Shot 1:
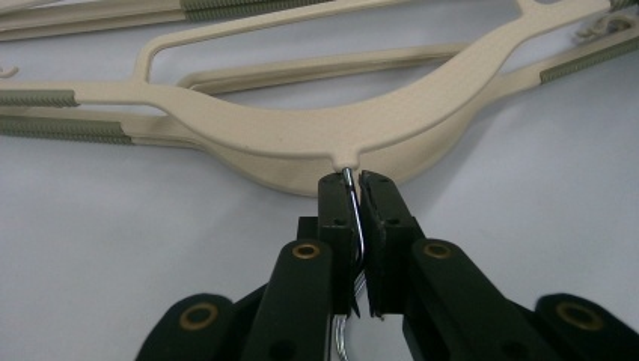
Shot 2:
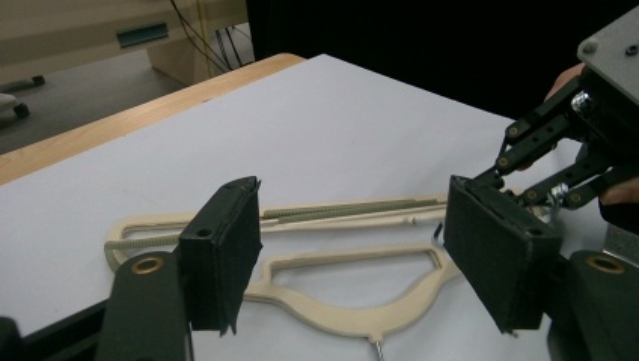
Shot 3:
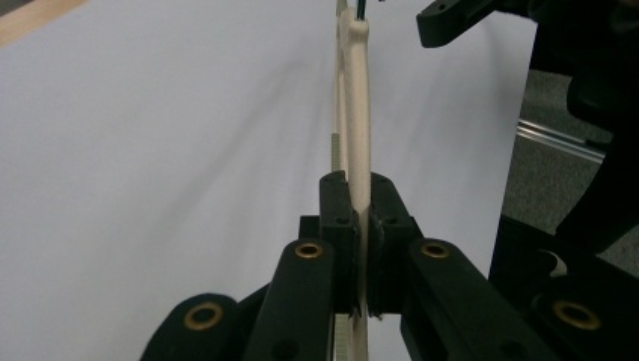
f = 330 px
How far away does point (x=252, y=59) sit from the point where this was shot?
0.337 metres
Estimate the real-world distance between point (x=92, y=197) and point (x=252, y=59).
0.196 metres
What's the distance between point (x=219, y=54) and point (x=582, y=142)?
1.281 metres
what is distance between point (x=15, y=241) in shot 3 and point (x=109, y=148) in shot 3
0.088 metres
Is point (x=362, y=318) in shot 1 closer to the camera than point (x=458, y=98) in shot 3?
yes
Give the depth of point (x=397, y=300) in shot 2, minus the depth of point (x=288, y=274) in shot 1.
0.194 metres
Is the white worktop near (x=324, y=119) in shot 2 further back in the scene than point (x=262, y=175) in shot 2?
yes
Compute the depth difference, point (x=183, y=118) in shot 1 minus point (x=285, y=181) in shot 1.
-0.039 metres
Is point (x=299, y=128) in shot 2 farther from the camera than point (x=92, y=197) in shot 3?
yes
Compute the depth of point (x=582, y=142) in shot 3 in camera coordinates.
1.123 metres
